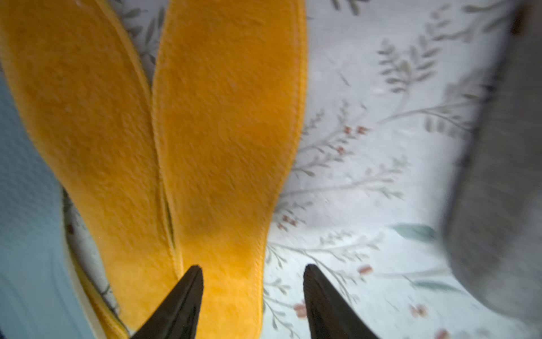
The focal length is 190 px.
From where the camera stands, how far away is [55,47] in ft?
0.316

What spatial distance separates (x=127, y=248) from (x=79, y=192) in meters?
0.044

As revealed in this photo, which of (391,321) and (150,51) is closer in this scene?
(150,51)

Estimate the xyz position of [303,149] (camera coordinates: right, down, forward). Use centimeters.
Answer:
(2.4, -0.9, 9.9)

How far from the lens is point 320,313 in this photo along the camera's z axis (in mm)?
70

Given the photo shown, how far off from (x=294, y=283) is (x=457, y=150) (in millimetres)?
110

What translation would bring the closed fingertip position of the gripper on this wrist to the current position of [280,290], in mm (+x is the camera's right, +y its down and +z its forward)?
(15, 26, 30)

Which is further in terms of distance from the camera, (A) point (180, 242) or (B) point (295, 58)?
(A) point (180, 242)

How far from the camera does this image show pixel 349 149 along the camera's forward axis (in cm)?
9.5

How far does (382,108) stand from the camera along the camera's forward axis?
8.8 cm

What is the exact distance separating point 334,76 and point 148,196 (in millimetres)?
120

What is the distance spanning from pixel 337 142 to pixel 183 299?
3.63 inches

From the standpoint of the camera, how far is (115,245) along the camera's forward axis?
0.124 m

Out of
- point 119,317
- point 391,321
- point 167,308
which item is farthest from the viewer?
point 119,317

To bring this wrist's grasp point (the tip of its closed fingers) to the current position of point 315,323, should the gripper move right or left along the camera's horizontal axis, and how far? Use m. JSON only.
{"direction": "right", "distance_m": 0.023}

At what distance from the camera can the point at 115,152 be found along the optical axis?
0.360 ft

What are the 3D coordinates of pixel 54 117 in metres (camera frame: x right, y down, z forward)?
(-0.113, -0.027, 0.105)

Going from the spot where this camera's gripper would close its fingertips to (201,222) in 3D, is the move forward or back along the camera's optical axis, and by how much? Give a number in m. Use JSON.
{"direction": "forward", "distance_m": 0.018}

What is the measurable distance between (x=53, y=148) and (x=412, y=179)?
198 millimetres

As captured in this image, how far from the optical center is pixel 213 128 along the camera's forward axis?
9.9cm

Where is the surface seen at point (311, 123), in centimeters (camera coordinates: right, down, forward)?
(2.6, -2.1, 9.5)

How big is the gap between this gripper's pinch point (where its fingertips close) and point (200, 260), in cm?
4.5

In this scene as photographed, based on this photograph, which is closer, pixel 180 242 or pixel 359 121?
pixel 359 121

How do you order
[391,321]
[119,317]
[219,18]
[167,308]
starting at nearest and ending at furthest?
1. [167,308]
2. [219,18]
3. [391,321]
4. [119,317]

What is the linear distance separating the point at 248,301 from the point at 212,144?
0.101m

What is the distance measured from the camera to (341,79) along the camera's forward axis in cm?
8.7

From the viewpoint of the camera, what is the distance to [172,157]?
0.343 ft
